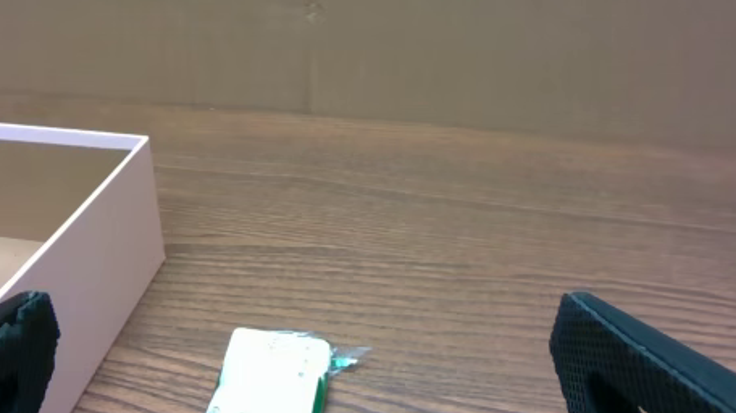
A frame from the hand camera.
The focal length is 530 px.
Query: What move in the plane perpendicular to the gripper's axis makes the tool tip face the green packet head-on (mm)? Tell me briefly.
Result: The move is 9 millimeters left and 160 millimeters down.
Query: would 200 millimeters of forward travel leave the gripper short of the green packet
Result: no
